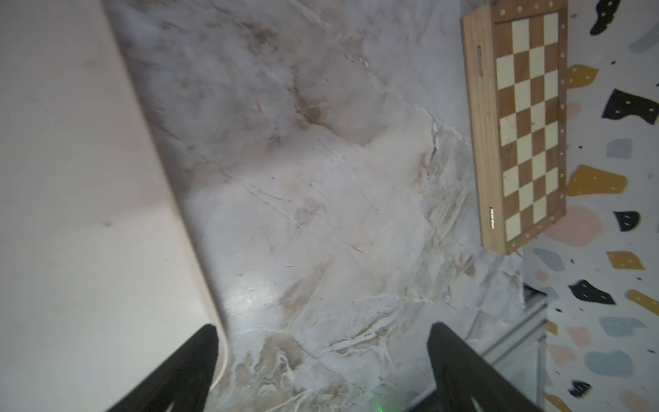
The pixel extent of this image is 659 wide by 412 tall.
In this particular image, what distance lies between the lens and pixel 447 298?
0.28 meters

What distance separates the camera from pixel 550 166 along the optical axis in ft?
0.86

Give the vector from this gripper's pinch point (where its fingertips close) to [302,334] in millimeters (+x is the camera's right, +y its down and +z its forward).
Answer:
(-21, 59, 113)

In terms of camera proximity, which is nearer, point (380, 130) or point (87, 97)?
point (87, 97)

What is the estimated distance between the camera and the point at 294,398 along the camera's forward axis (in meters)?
0.21

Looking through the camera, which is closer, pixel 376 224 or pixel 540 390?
pixel 376 224

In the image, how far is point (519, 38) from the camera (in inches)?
8.53

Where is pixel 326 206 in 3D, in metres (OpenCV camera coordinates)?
(0.002, 0.001, 0.199)

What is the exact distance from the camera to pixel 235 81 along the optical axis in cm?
15.9

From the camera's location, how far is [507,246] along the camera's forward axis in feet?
0.85

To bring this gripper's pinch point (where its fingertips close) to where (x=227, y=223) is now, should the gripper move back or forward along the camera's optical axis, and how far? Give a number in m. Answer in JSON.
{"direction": "forward", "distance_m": 0.075}

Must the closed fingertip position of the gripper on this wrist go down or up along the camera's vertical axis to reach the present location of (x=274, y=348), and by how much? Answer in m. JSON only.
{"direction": "down", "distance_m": 0.066}

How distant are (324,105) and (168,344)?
0.20 meters

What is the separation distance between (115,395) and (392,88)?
0.30 meters

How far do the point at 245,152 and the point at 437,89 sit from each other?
190 millimetres

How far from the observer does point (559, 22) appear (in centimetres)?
23.5

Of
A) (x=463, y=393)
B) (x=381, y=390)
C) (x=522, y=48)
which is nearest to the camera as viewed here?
(x=463, y=393)

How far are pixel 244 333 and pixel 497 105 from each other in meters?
0.30

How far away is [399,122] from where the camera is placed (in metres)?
0.21

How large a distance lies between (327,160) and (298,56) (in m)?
0.07

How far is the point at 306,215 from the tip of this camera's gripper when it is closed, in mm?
107

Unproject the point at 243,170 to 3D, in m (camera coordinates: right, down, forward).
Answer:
(-0.059, -0.023, 0.169)

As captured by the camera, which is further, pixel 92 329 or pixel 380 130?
pixel 380 130

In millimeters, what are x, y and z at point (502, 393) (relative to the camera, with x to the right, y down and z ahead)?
(47, 47, 61)

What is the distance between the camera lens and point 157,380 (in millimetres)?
66

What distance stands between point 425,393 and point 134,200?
0.36 meters

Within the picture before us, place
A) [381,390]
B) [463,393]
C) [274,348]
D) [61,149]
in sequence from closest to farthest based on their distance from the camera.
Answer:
1. [463,393]
2. [61,149]
3. [274,348]
4. [381,390]
